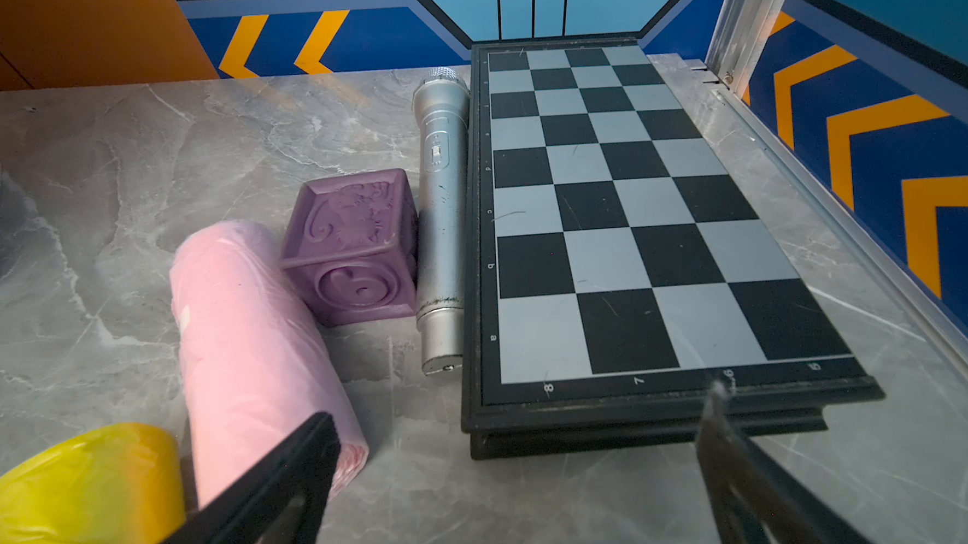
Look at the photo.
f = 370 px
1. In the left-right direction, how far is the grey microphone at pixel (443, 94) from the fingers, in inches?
2.3 in to the left
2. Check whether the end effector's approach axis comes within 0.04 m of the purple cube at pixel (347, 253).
No
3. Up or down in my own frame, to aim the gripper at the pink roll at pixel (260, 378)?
Down
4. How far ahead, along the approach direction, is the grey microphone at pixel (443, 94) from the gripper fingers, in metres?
0.230 m
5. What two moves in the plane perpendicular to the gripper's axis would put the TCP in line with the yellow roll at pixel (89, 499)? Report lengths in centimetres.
14.0 cm to the left, 4.2 cm down
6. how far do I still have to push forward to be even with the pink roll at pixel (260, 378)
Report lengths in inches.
1.4 in
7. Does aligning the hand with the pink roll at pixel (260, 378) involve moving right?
No
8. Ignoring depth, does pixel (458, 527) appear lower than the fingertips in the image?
Yes
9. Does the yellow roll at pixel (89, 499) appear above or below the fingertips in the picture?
Below
